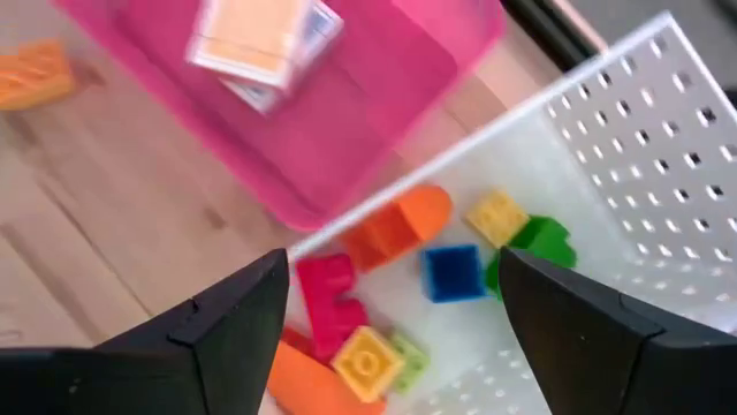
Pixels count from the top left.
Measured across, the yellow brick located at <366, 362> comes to 0.040 meters.
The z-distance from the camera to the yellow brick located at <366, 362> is 0.247 meters.
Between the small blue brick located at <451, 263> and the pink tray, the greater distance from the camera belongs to the pink tray.
